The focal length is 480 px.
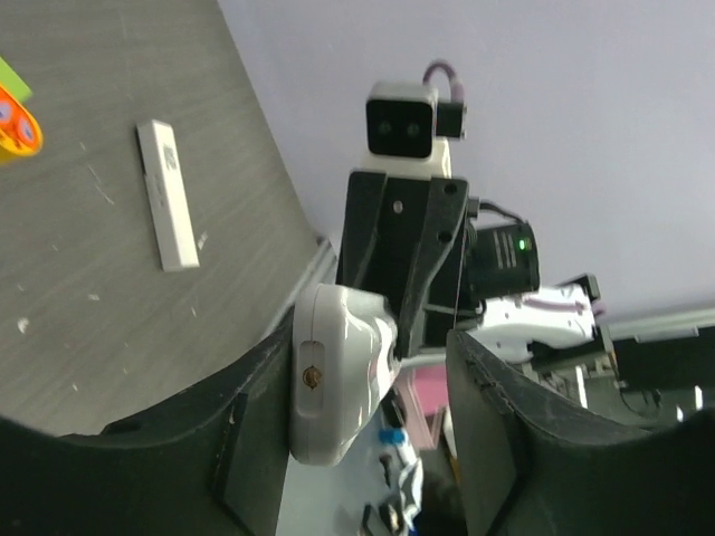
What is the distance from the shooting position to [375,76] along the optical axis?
2.423ft

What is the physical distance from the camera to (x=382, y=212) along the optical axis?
29.1 cm

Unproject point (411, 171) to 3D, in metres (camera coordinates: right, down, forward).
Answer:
(0.034, -0.061, 0.303)

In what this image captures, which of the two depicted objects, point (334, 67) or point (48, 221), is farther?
point (334, 67)

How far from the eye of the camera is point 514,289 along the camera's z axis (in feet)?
1.165

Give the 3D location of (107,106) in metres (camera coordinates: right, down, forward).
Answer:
(-0.243, -0.158, 0.480)

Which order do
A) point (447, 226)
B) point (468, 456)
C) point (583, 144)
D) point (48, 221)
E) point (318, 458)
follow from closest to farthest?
point (468, 456)
point (318, 458)
point (447, 226)
point (48, 221)
point (583, 144)

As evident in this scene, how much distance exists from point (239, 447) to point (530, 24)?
74.4 centimetres

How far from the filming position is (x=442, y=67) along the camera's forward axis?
715 mm

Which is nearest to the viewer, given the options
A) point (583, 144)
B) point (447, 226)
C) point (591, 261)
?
point (447, 226)

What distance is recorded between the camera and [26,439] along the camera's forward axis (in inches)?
1.51

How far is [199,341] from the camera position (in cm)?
53.2

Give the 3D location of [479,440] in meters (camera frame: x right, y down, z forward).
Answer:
(0.023, 0.033, 0.090)

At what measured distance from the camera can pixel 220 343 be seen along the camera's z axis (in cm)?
56.5

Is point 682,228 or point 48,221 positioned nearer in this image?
point 48,221

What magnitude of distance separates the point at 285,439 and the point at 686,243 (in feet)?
2.850

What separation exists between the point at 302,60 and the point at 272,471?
739 mm

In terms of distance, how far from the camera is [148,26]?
55.8 centimetres

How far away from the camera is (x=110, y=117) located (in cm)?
48.0

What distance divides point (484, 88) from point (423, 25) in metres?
0.128

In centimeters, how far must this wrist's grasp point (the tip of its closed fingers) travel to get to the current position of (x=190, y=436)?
9.0

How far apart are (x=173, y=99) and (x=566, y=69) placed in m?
0.540

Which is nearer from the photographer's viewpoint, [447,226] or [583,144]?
[447,226]

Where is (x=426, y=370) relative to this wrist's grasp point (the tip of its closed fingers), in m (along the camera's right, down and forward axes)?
(0.142, 0.196, 0.861)

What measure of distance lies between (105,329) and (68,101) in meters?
0.206

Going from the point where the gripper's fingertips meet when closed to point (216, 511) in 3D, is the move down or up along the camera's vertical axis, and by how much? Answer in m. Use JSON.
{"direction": "down", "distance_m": 0.018}

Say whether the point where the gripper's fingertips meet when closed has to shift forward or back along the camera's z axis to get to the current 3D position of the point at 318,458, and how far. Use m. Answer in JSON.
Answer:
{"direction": "back", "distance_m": 0.022}
